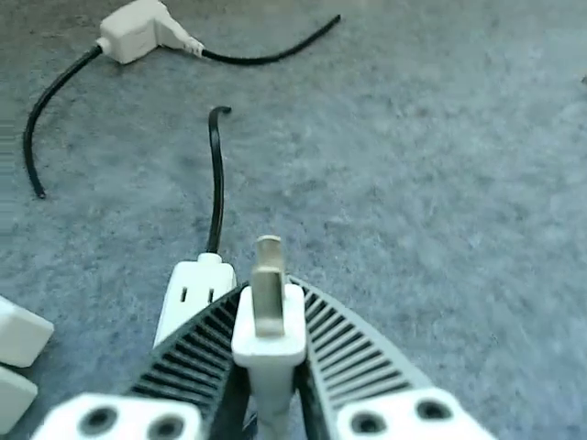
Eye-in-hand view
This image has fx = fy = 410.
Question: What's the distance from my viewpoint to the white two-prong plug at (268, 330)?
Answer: ~9.7 cm

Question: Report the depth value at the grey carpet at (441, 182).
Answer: ~24.4 cm

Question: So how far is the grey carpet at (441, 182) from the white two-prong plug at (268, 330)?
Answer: ~18.1 cm

